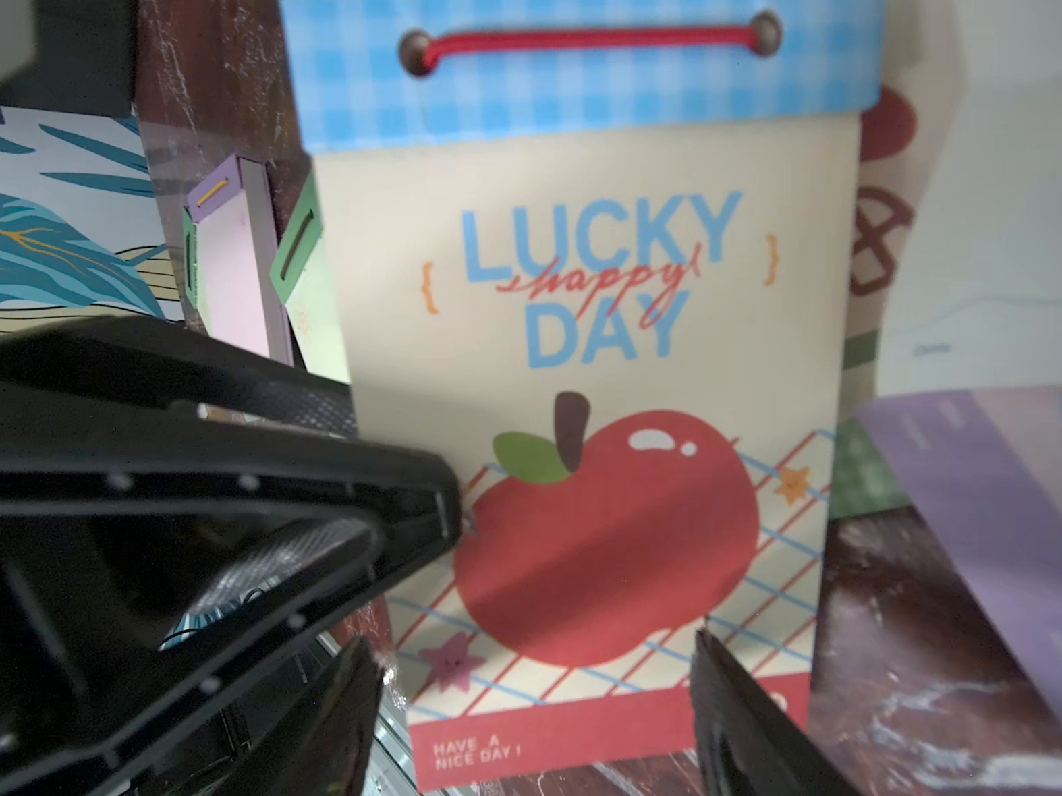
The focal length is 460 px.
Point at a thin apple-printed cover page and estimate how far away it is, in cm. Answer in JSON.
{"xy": [596, 279], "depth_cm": 7.7}
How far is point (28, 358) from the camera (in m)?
0.083
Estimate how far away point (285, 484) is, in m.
0.073
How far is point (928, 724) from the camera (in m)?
0.098
